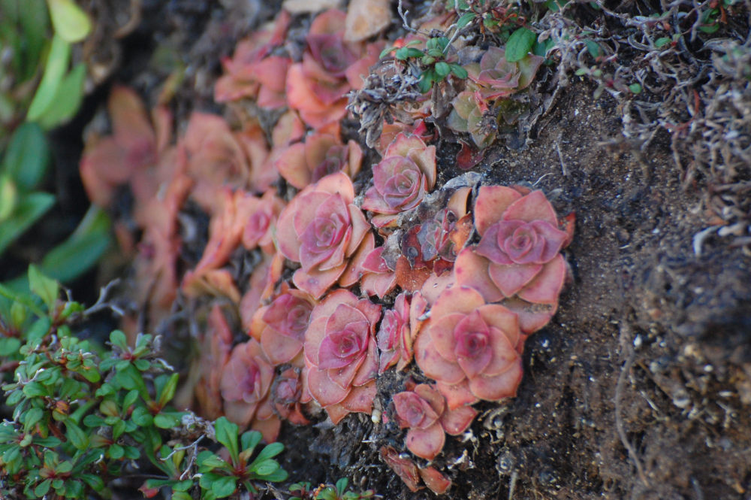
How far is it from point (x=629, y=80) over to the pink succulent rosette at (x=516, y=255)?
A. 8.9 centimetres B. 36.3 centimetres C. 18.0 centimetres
A. 8.9 centimetres
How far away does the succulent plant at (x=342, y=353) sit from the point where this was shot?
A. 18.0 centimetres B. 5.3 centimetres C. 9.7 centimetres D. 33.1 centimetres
D. 33.1 centimetres
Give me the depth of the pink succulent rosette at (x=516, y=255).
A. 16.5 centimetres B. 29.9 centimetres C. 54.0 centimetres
B. 29.9 centimetres
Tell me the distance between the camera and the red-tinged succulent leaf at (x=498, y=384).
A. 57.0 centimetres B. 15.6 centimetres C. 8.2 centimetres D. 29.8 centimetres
D. 29.8 centimetres
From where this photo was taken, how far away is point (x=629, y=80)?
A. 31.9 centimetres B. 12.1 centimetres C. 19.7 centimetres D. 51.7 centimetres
A. 31.9 centimetres
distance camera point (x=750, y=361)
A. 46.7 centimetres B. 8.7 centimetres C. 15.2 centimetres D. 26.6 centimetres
D. 26.6 centimetres
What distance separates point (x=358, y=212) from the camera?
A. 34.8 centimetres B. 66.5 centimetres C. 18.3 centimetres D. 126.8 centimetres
A. 34.8 centimetres
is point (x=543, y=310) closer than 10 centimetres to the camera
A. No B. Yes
A. No
